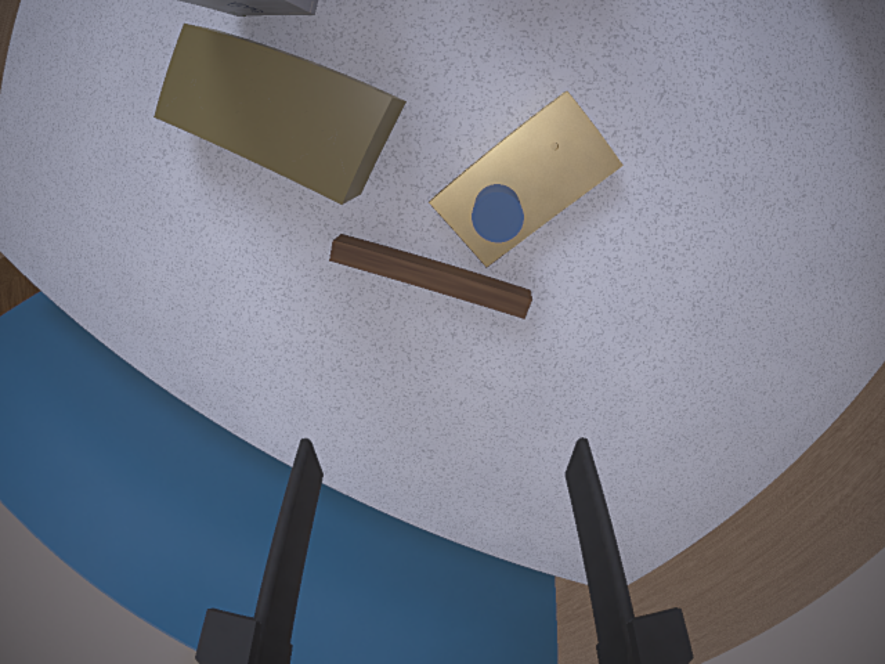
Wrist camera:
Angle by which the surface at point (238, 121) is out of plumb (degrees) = 90°
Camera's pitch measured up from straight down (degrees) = 29°
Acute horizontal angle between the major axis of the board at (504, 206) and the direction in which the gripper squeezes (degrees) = 42°
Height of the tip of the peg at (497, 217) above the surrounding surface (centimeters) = 3cm
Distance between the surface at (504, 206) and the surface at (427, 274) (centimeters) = 6cm
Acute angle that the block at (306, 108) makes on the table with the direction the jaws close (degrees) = 28°
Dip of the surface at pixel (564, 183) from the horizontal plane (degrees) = 0°
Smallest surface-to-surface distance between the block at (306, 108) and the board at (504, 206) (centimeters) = 4cm
